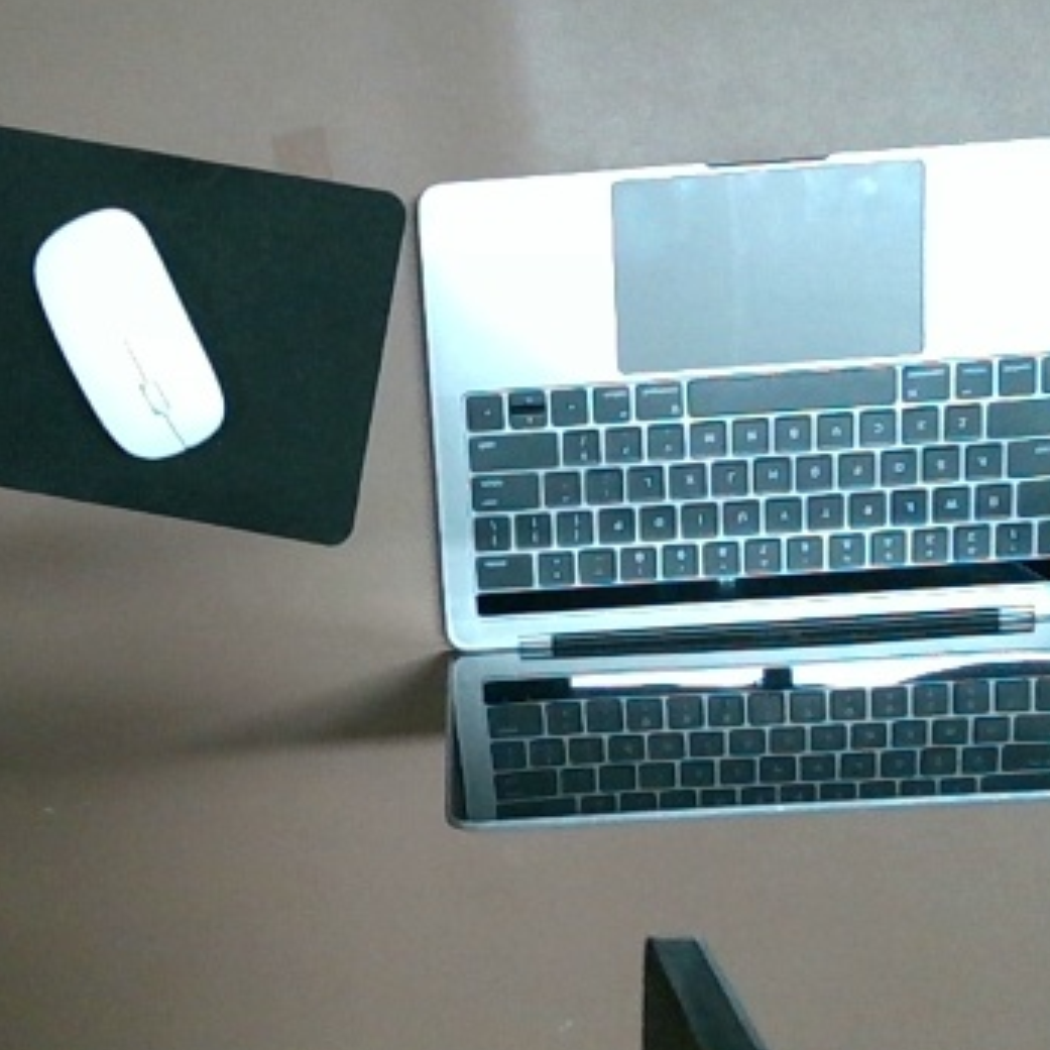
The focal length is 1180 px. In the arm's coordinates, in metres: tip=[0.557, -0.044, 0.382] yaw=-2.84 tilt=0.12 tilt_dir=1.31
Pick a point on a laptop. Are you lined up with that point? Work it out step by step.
Laptop: at (776, 416)
Spot straight below the gripper: (408, 506)
Offset right in the picture ~ 0.165 m
Offset up in the picture ~ 0.041 m
Picture right, in the arm's axes = (cos(yaw), sin(yaw)) = (cos(-2.84), sin(-2.84)) = (-0.955, -0.297)
Picture up, in the arm's axes = (-sin(yaw), cos(yaw)) = (0.297, -0.955)
Move = offset right * picture right + offset up * picture up = 0.165 * (-0.955, -0.297) + 0.041 * (0.297, -0.955) = (-0.145, -0.088) m
Goal = tip + move = (0.557, -0.044) + (-0.145, -0.088) = (0.412, -0.132) m
Length of the move = sqrt((-0.145)**2 + (-0.088)**2) = 0.170 m
Lined up (within 0.02 m)? 0.170 >= 0.02, so no
